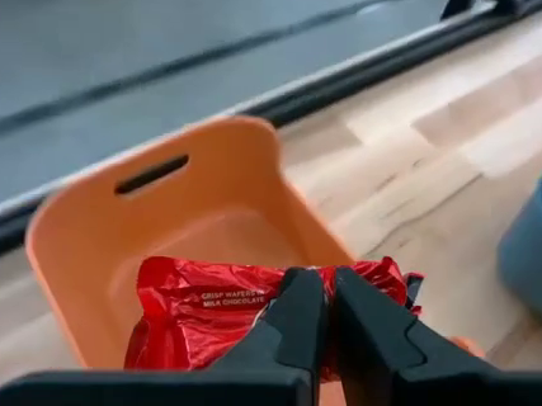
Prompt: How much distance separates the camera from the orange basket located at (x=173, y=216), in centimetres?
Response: 26.7 cm

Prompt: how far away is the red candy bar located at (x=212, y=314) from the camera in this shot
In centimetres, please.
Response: 11.4 cm

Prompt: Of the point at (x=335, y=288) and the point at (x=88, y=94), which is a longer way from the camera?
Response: the point at (x=88, y=94)

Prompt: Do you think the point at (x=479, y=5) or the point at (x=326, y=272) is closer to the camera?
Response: the point at (x=326, y=272)

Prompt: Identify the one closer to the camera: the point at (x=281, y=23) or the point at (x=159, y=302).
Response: the point at (x=159, y=302)

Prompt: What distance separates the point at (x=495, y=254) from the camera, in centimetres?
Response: 29.3 cm

